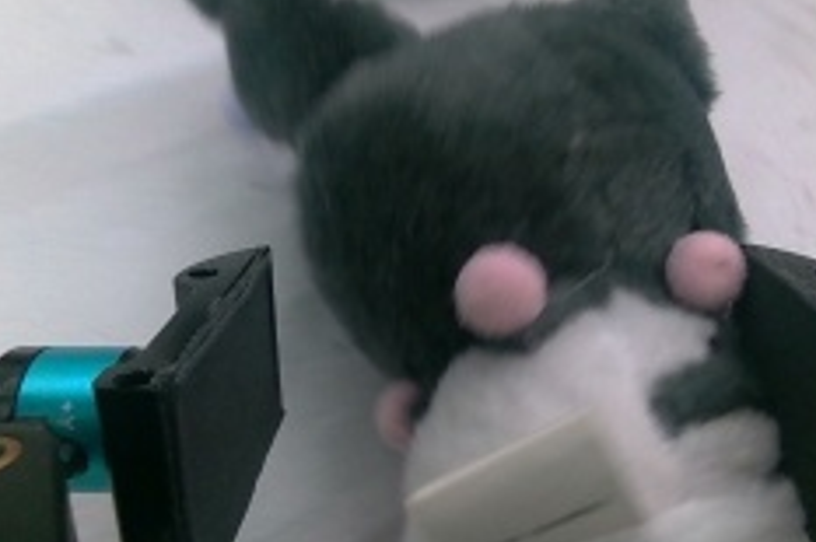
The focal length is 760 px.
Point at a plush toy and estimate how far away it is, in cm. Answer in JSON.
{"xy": [523, 222], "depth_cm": 8.5}
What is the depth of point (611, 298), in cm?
8.7
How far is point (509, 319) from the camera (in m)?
0.08
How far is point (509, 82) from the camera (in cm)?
8.9
